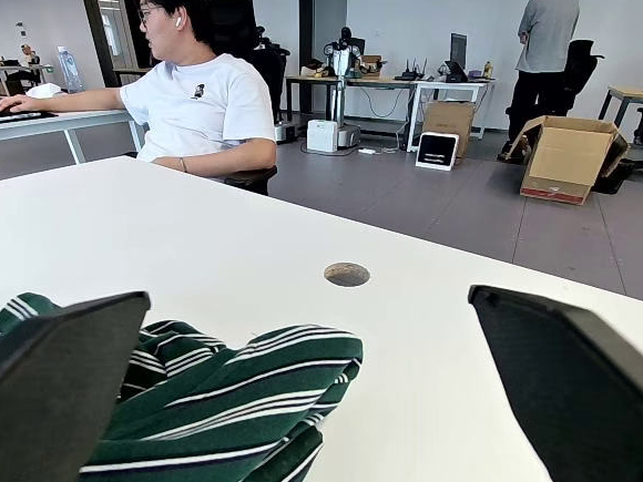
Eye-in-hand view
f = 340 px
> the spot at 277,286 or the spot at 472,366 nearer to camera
spot at 472,366
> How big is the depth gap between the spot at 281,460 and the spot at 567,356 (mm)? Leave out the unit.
115
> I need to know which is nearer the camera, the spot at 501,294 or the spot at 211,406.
spot at 501,294
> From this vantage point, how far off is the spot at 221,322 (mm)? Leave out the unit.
290
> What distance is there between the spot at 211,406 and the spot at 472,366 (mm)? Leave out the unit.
190
